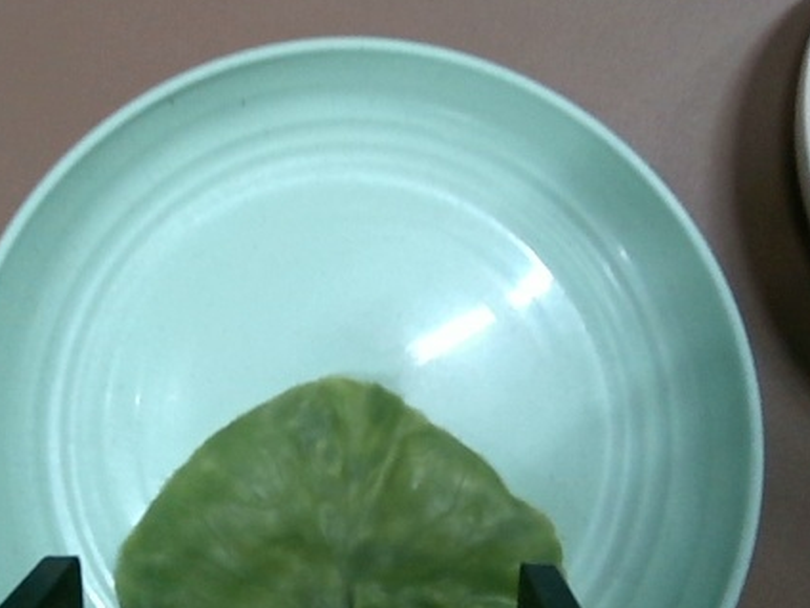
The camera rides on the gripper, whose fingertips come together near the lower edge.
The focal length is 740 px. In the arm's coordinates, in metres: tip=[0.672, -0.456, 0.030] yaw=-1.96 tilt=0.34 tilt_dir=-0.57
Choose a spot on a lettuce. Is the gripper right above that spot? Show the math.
Lettuce: at (333, 586)
Spot straight below the gripper: (301, 587)
Error right in the image ≈ 0.009 m
Error up in the image ≈ 0.000 m
Image right, in the arm's axes = (cos(yaw), sin(yaw)) = (cos(-1.96), sin(-1.96)) = (-0.379, -0.925)
Image up, in the arm's axes = (-sin(yaw), cos(yaw)) = (0.925, -0.379)
Move = error right * image right + error up * image up = 0.009 * (-0.379, -0.925) + 0.000 * (0.925, -0.379) = (-0.003, -0.008) m
New position = tip + move = (0.672, -0.456) + (-0.003, -0.008) = (0.669, -0.464) m
Distance to move = sqrt((-0.003)^2 + (-0.008)^2) = 0.009 m
Lined up (within 0.02 m)? 0.009 < 0.02, so yes
